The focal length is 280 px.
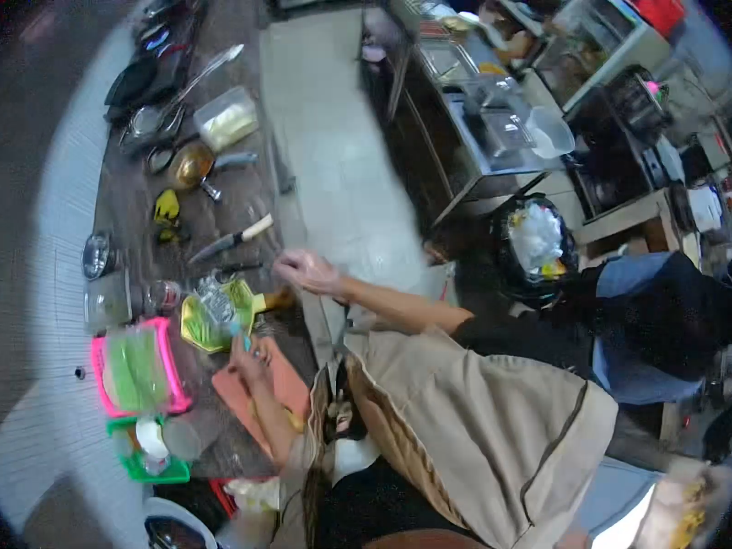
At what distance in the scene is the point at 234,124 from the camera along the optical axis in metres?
0.75

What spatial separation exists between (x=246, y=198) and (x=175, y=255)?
0.28 meters

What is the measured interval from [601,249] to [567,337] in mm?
1046

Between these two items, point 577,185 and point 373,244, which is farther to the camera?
point 577,185

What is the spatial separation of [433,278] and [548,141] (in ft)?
3.21

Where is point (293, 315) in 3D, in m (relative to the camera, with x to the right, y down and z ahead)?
(-0.178, 0.099, 0.667)

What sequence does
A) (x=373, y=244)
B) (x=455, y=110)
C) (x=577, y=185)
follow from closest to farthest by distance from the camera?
(x=455, y=110) → (x=373, y=244) → (x=577, y=185)

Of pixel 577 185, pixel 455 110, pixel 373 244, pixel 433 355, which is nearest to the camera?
pixel 433 355

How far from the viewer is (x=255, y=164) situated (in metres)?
0.75

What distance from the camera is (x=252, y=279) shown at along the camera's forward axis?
72.1cm

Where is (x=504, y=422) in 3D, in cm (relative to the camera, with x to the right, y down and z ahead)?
(9.2, 9.8, 15.2)

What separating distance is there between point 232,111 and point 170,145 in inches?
9.69

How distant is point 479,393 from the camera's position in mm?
181

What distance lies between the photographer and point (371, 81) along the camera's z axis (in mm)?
1707

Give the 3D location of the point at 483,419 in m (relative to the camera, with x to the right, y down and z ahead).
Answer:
(0.081, 0.099, 0.162)

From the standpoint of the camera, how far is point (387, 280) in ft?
4.73

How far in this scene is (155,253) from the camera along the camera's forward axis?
0.69m

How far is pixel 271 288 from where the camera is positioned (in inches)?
28.60

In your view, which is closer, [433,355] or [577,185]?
[433,355]

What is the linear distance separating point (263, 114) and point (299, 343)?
0.75 metres

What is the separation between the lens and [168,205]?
27.60 inches

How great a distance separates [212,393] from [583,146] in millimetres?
2510
